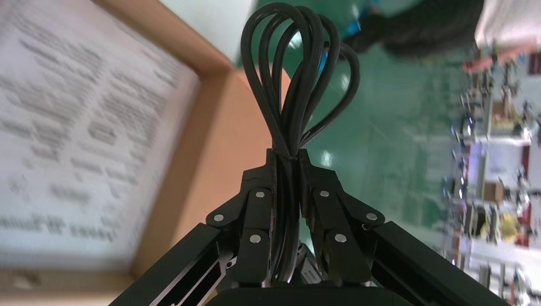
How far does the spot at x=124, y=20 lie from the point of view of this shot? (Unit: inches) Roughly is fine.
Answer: Maybe 9 inches.
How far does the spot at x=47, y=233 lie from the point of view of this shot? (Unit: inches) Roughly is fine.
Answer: Maybe 8 inches.
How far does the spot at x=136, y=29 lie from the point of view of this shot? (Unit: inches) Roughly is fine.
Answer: Maybe 9 inches.
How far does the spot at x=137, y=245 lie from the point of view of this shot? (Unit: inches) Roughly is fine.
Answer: Maybe 10 inches.
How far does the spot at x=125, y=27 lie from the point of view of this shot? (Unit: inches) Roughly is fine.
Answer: Maybe 9 inches.
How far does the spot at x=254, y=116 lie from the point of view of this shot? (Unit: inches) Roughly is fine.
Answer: Maybe 12 inches.
